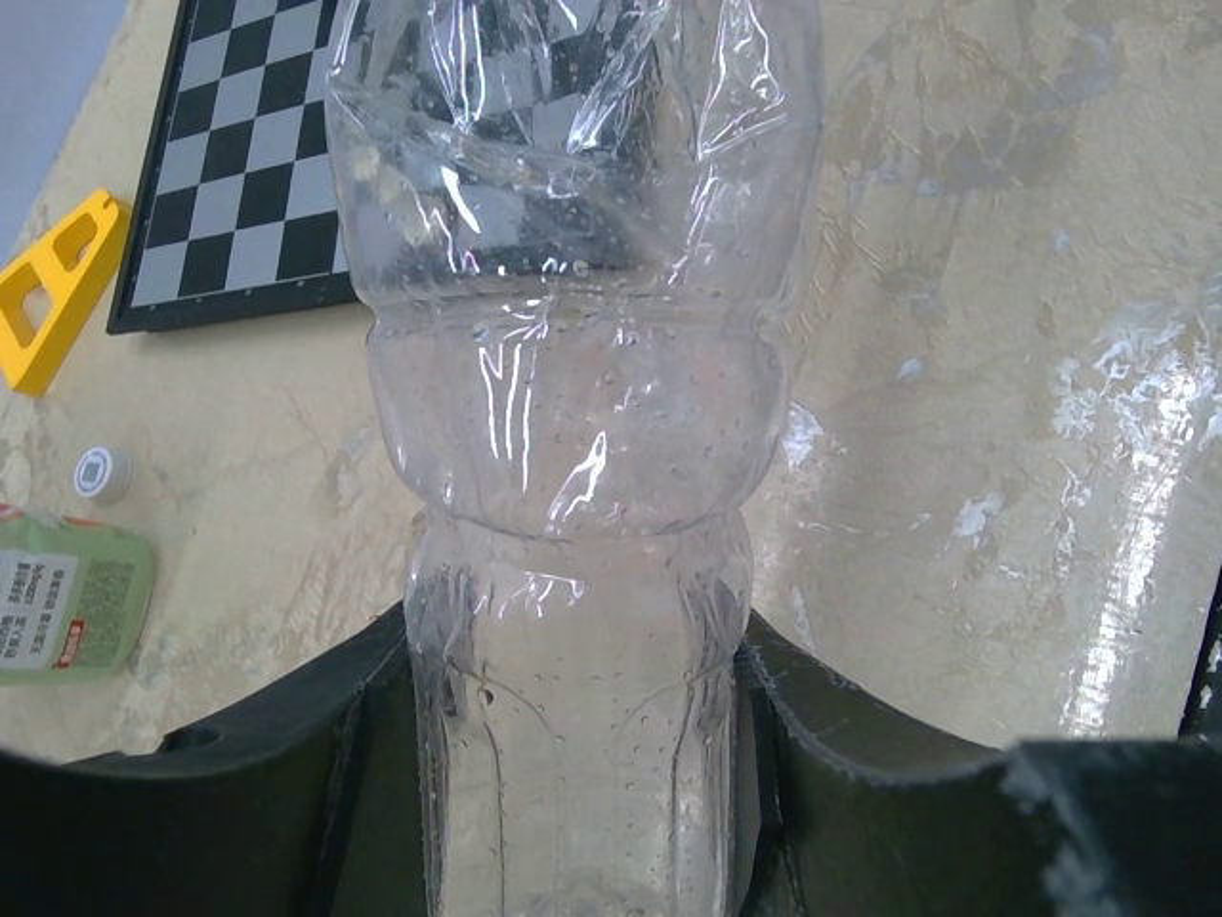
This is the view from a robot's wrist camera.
**Question:** Which has the larger distance to the camera, the chessboard @ (235, 220) or the white label @ (35, 581)? Tell me briefly.
**Answer:** The chessboard, by depth.

**Question:** width of the white cap @ (104, 469)? Tell me briefly.
**Answer:** About 3.0 cm, judging by the image.

